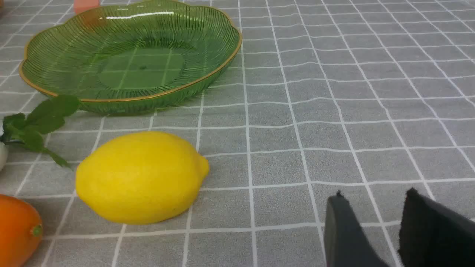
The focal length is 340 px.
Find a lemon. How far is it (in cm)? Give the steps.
Location: (141, 175)
Edges: (76, 189), (208, 167)
Size in the image = √((208 - 76)² + (189 - 167)²) = 134 px
Actual size ≈ 8.9 cm
Distance = focal length × actual size / size in the image = 340 × 8.9 / 134 = 22.6 cm
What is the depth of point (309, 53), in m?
0.43
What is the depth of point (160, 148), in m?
0.23
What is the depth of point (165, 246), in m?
0.24
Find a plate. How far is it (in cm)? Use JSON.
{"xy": [137, 55], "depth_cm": 44.3}
